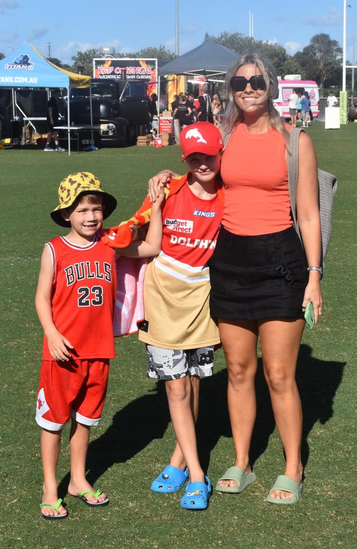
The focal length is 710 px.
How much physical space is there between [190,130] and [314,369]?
2.48 metres

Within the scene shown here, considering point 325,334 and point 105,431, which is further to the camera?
point 325,334

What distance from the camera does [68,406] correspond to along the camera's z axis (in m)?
3.21

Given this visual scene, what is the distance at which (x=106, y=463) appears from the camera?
12.4 feet

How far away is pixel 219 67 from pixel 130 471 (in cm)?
2675

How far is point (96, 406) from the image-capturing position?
3264 millimetres

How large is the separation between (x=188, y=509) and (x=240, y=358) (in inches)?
28.9

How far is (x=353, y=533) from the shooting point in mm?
3104

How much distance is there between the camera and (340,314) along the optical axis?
20.7ft

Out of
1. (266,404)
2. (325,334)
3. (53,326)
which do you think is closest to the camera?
(53,326)

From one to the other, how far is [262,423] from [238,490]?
89 cm

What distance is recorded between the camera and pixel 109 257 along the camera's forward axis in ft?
10.6

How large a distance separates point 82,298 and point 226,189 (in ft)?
2.68

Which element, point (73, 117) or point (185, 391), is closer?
point (185, 391)

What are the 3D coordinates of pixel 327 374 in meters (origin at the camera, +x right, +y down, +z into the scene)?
(1.05, 0.70, 5.01)

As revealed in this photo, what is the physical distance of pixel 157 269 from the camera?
337cm

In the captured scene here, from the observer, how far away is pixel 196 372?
3.45 metres

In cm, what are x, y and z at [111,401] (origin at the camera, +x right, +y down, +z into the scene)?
(-43, 81, 460)

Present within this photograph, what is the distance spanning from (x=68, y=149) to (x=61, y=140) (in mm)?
1107

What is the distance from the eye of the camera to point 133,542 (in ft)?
10.0

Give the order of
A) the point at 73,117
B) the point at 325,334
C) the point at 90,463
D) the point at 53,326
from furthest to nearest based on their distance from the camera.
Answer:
the point at 73,117
the point at 325,334
the point at 90,463
the point at 53,326

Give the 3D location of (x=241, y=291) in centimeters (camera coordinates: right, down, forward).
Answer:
(29, 8, 325)

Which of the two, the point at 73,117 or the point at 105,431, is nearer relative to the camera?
the point at 105,431
